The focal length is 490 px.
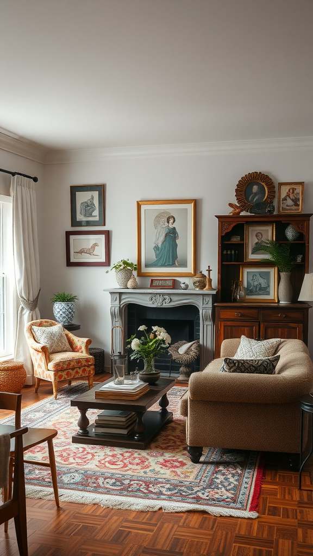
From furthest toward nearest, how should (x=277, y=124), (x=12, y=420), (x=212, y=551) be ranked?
(x=277, y=124) > (x=12, y=420) > (x=212, y=551)

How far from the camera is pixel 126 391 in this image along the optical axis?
13.5ft

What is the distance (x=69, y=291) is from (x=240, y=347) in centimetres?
340

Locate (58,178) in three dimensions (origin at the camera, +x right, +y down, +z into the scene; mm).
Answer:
(-1490, -1514, 7406)

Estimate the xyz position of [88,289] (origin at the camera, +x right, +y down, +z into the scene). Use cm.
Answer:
(-102, 17, 735)

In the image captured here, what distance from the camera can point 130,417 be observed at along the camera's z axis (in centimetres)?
425

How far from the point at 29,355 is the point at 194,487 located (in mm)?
3795

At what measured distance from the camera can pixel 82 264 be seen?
7332 millimetres

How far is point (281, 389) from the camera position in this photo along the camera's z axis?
3.42 metres

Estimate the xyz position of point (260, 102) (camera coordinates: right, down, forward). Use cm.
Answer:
(106, -180, 499)

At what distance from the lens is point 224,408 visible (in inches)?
141

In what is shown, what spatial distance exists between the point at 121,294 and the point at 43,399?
1869 millimetres

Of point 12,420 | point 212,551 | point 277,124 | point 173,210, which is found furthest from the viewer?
point 173,210

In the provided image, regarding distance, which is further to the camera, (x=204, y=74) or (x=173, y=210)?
(x=173, y=210)

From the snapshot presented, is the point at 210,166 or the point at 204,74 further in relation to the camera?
the point at 210,166

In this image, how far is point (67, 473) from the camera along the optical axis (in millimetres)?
3561

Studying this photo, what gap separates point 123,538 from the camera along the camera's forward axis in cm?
269

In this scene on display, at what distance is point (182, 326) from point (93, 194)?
235 centimetres

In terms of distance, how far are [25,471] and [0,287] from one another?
329 cm

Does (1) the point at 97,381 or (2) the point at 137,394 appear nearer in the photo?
(2) the point at 137,394

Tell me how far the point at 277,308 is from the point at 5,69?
4.02m

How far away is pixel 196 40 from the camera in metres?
3.60

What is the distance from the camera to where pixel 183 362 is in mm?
6516
